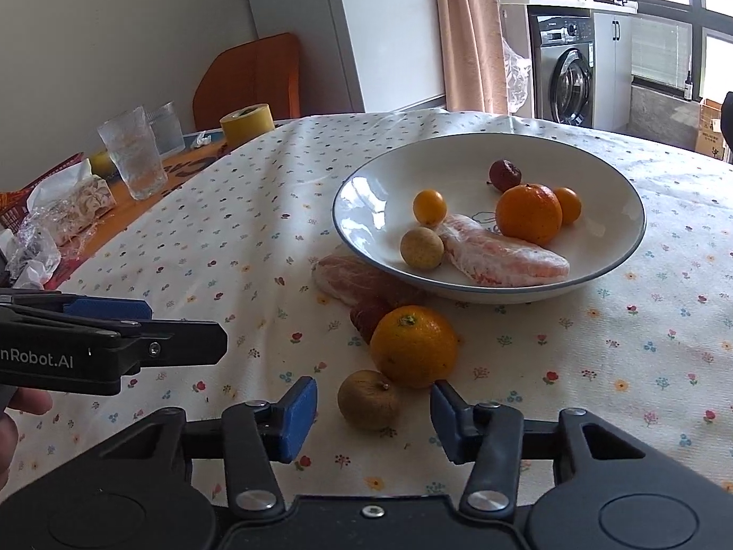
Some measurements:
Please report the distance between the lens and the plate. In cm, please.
About 17.4 cm
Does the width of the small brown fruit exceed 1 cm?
Yes
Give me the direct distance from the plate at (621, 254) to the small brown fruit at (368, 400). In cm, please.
About 14.5 cm
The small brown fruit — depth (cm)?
About 15.8 cm
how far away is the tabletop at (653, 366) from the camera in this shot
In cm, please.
About 16.1 cm
